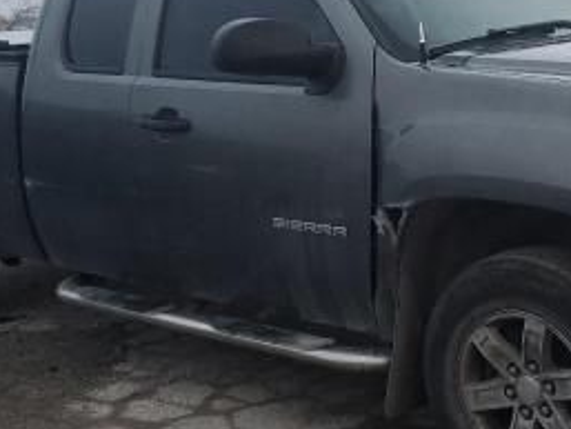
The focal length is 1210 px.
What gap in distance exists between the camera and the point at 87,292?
5309mm

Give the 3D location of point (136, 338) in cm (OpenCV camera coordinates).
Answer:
(-70, 59, 588)

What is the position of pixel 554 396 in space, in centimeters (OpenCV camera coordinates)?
(78, 53, 350)

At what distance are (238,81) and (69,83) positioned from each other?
1010 millimetres

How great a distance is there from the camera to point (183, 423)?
469cm

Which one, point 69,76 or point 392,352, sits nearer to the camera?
point 392,352

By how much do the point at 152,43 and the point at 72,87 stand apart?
0.47 meters

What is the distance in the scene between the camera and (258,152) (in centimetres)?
425

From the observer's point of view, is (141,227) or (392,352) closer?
(392,352)

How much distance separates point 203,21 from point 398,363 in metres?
1.59

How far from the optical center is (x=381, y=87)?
3896mm

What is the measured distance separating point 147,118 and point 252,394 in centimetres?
118

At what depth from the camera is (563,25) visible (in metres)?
4.33

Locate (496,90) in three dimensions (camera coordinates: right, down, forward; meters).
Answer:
(0.63, -0.37, 3.56)

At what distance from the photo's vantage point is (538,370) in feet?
11.6

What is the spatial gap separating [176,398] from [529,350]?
73.6 inches

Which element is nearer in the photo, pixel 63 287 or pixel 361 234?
pixel 361 234

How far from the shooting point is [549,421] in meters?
3.53

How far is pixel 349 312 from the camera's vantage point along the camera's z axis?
13.5 feet

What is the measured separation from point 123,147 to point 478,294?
178 centimetres

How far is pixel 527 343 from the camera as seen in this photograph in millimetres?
3531
